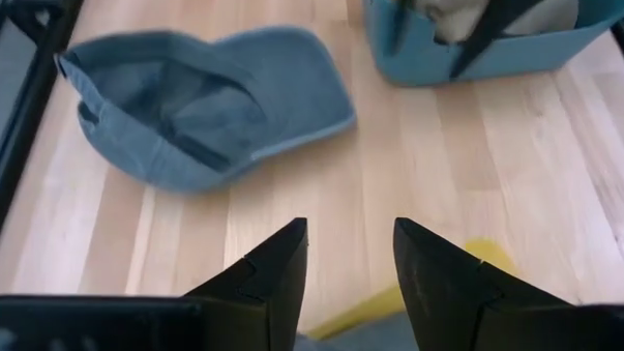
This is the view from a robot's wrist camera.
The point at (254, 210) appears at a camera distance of 0.35 m.
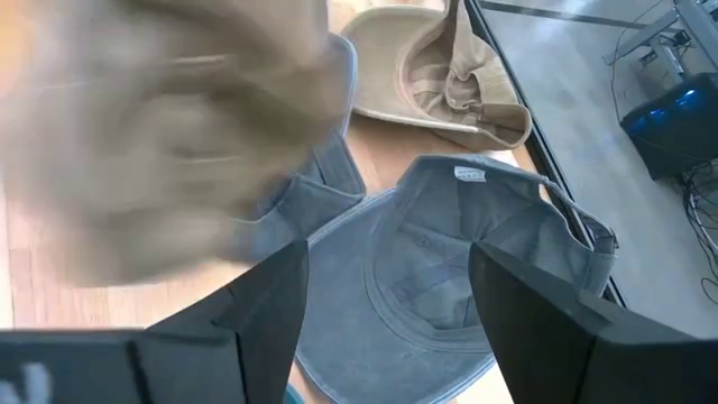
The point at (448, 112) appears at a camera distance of 0.44 m.
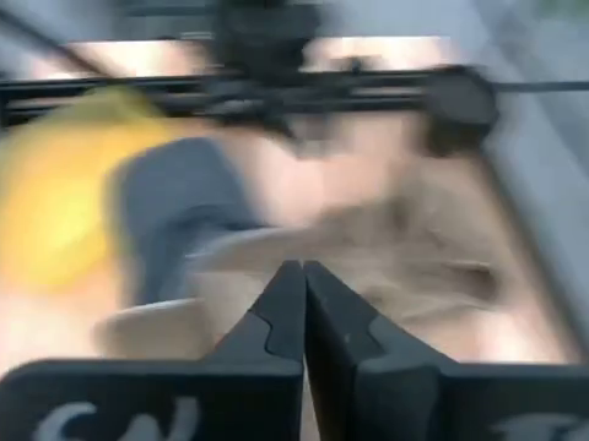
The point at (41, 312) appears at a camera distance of 0.44 m.
